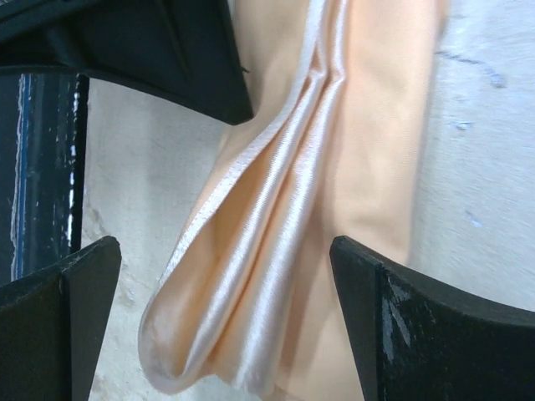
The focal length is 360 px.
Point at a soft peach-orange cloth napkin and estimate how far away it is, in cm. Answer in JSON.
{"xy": [312, 179], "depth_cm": 15.1}
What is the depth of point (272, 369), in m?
0.149
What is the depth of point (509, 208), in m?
0.136
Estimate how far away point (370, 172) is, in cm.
14.6
